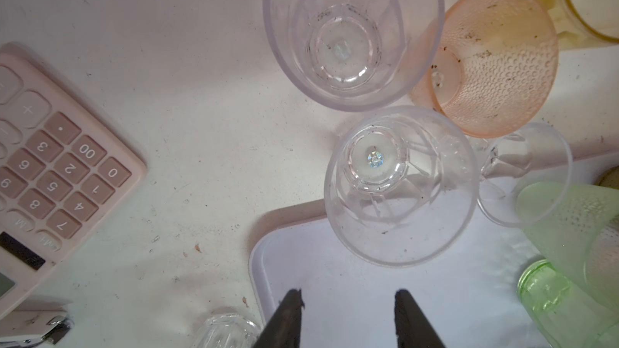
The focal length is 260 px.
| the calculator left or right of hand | left |
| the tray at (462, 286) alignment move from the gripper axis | right: 115 mm, down: 130 mm |
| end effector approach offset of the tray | 112 mm |
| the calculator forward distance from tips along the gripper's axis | 105 mm |
